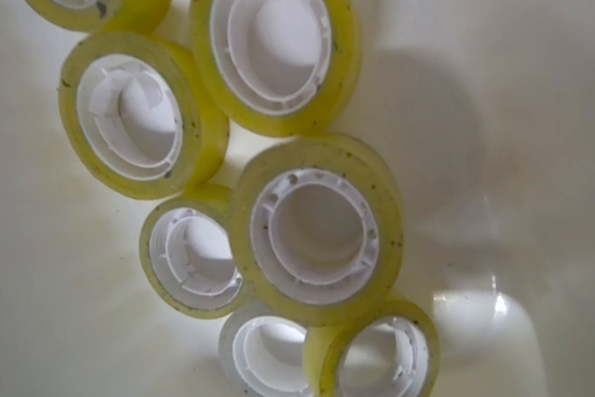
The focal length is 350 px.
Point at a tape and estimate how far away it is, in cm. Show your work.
Pixel: (148, 128)
Edge pixels: (73, 149), (200, 78)
Size in pixels = sqrt((200 - 73)^2 + (149 - 78)^2) = 145 px
Physical size ≈ 4.7 cm
Distance from the camera = focal length * physical size / size in pixels = 350 * 4.7 / 145 = 11.3 cm
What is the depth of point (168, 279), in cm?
12.9
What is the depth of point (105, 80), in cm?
11.0
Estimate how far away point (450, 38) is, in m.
0.10
